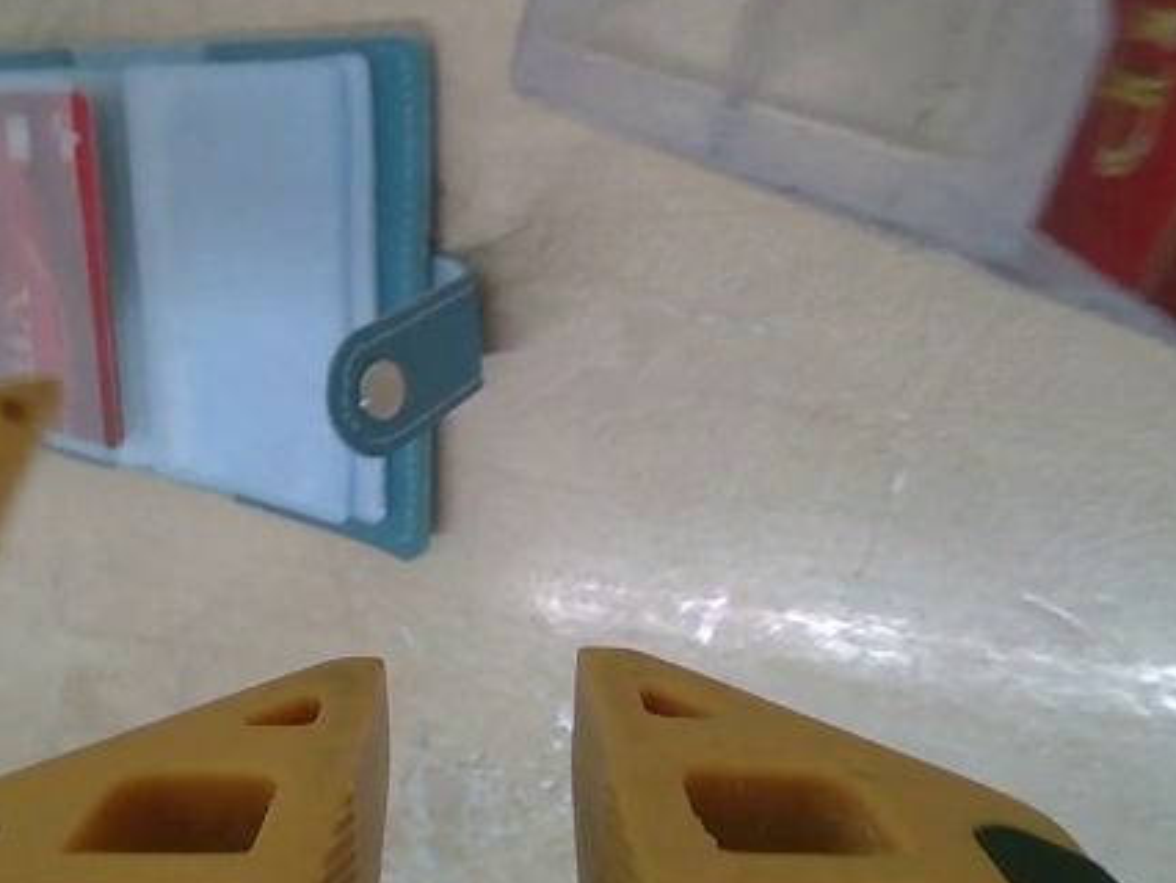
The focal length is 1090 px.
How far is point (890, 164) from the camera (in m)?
0.16
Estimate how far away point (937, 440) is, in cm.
16.8
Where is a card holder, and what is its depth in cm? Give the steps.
Location: (271, 357)
Edge pixels: (200, 45), (220, 491)
Apparent size = √((220 − 200)² + (491 − 45)²) = 446 px
Physical size ≈ 10.0 cm
Depth = focal length × physical size ÷ apparent size = 1090 × 10.0 ÷ 446 = 24.4 cm
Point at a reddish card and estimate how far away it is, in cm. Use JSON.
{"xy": [26, 144], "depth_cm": 26.6}
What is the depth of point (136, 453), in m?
0.27
